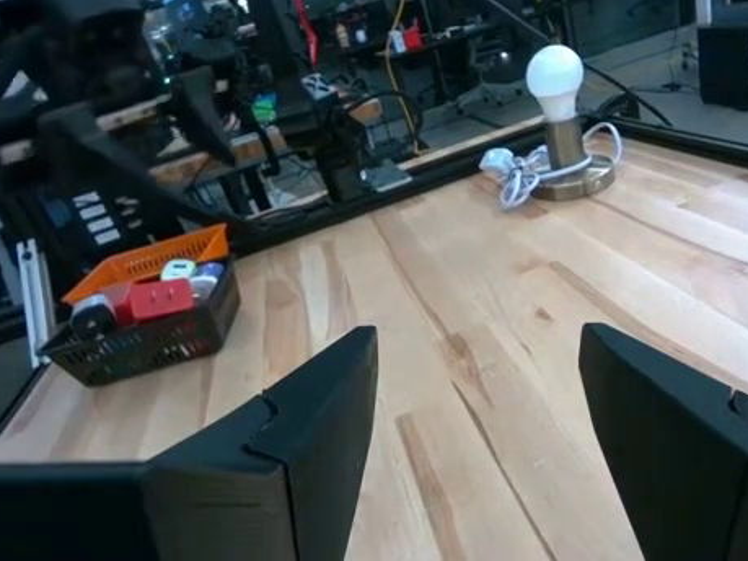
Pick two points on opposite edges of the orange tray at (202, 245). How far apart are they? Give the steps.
Real span ~ 16.8 cm
Edges: (75, 285), (226, 239)
Apparent span = sqrt((226 - 75)**2 + (285 - 239)**2) = 158 px
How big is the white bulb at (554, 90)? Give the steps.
Real span ~ 8.2 cm
Edges: (554, 44), (554, 121)
Apparent span = 121 - 44 = 77 px
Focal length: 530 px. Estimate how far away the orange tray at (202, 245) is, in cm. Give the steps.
Distance from the camera = focal length * real span / apparent span = 530 * 16.8 / 158 = 56.4 cm
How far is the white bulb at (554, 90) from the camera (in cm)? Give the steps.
Distance from the camera = focal length * real span / apparent span = 530 * 8.2 / 77 = 56.4 cm
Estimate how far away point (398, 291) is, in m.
0.493
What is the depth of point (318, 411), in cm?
7.1
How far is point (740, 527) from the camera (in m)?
0.060
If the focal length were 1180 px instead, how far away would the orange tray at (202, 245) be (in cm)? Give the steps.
Distance from the camera = focal length * real span / apparent span = 1180 * 16.8 / 158 = 125.5 cm
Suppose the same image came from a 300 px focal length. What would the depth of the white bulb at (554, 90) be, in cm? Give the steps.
Distance from the camera = focal length * real span / apparent span = 300 * 8.2 / 77 = 31.9 cm
